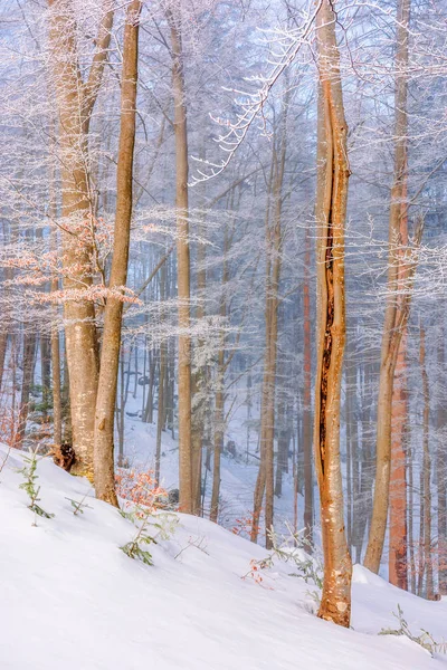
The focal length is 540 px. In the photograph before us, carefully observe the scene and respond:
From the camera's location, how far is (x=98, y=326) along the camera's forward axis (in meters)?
7.73

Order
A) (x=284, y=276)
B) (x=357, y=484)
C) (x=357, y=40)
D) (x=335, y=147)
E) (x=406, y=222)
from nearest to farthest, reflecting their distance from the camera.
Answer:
(x=335, y=147), (x=357, y=40), (x=406, y=222), (x=284, y=276), (x=357, y=484)

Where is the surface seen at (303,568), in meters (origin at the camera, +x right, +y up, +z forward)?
(0.86, -2.53, 5.88)

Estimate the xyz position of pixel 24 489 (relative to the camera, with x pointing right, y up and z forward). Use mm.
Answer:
(-1336, -1036, 3639)

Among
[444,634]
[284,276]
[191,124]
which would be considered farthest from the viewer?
[284,276]

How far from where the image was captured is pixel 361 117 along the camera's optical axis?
9.31 metres

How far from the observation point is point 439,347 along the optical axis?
16828mm

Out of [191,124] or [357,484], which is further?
[357,484]

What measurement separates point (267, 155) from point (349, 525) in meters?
13.7

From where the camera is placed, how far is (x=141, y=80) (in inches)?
399

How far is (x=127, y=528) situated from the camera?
13.1 feet

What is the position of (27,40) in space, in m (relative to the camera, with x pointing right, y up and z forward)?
(-2.95, 4.42, 8.16)

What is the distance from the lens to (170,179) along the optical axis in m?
16.8

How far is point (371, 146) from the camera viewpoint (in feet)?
31.1

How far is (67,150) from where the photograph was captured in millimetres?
6949

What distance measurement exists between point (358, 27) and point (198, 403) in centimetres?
946

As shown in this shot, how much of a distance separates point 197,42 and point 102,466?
725cm

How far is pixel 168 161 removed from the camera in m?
16.0

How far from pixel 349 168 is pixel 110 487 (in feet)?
12.5

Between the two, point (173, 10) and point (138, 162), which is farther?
point (138, 162)

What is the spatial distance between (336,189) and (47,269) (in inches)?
176

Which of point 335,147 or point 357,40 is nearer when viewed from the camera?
point 335,147

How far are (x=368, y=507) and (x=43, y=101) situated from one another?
643 inches
